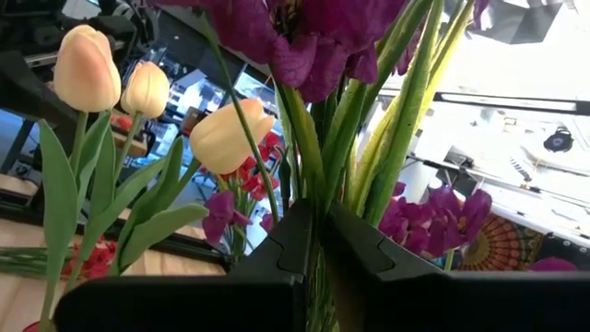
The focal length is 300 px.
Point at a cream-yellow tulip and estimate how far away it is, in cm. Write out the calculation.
Pixel: (87, 78)
Edge pixels: (87, 25), (87, 112)
Size in the image = 112 - 25 = 87 px
True size: about 4.5 cm
Depth = focal length * true size / size in the image = 300 * 4.5 / 87 = 15.5 cm
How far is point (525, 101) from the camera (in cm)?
281.9
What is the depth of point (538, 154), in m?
3.864
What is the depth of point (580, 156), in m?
3.600
